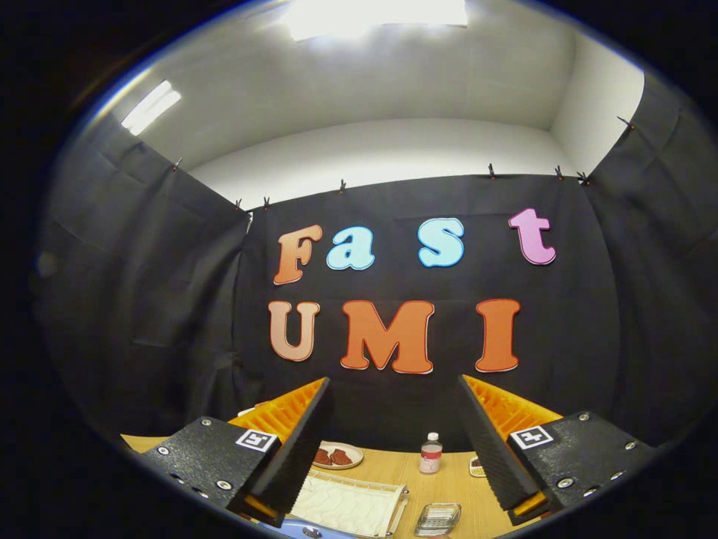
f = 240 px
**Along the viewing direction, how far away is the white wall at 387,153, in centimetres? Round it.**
about 160 cm

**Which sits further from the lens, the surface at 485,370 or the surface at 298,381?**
the surface at 298,381

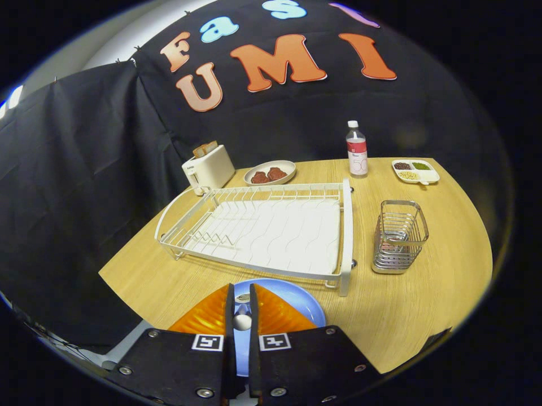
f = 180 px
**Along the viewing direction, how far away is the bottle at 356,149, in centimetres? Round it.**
about 46 cm

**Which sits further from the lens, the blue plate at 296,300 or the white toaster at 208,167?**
the white toaster

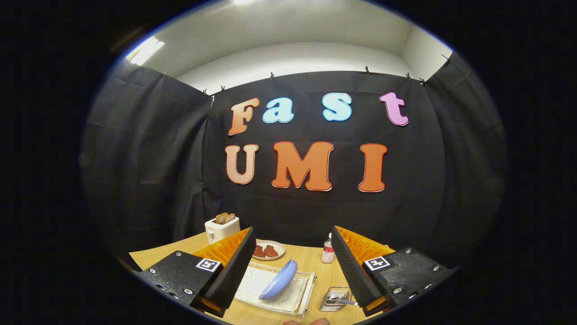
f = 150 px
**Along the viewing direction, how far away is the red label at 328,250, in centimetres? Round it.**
about 50 cm

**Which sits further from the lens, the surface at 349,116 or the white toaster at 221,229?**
the surface at 349,116

